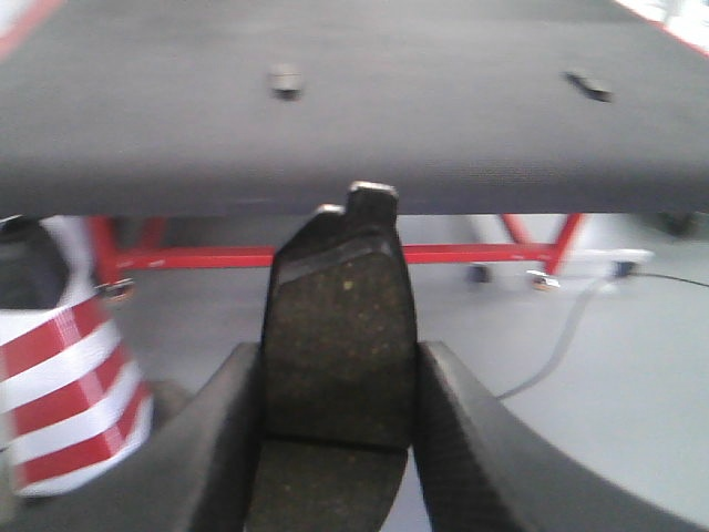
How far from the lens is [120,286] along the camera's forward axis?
163.0 centimetres

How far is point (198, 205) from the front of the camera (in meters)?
0.680

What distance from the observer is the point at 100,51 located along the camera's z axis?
0.896 m

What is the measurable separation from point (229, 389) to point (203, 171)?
1.971 ft

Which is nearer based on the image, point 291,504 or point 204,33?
point 291,504

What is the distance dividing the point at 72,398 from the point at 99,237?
2.128 feet

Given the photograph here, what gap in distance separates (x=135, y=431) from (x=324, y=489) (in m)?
1.146

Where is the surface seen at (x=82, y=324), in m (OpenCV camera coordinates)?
(-0.428, 0.135, 0.919)

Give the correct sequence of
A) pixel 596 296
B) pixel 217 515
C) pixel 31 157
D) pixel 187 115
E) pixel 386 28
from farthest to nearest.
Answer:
pixel 596 296 > pixel 386 28 > pixel 187 115 > pixel 31 157 > pixel 217 515

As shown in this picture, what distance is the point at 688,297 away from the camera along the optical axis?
1876 mm

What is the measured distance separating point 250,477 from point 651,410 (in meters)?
1.686

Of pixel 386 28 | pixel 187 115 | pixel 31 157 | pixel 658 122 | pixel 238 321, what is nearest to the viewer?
pixel 31 157

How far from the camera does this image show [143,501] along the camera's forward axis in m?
0.066

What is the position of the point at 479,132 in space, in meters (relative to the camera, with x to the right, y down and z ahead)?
(0.194, -0.154, 0.759)

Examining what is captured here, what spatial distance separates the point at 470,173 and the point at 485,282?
121.3 centimetres

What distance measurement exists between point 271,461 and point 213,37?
0.971 metres

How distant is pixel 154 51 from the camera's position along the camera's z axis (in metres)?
0.906

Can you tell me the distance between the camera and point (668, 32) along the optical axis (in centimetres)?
114.2

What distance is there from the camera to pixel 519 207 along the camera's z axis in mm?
722

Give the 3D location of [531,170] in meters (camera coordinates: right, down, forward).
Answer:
(0.251, -0.096, 0.716)

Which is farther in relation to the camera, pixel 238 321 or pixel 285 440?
pixel 238 321

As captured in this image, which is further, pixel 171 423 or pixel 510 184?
pixel 510 184

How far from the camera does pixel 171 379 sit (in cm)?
145.7
